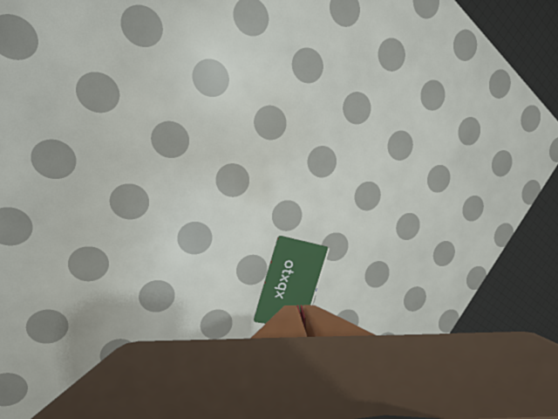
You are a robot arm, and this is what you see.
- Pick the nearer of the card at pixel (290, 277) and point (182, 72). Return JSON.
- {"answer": "point (182, 72)"}
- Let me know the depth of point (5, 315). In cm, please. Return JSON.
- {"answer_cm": 24.9}
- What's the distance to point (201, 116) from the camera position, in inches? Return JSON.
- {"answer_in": 10.3}
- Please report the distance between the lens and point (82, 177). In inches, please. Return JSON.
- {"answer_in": 9.7}
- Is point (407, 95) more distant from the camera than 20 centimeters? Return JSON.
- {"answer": true}
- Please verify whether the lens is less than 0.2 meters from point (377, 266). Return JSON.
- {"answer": false}
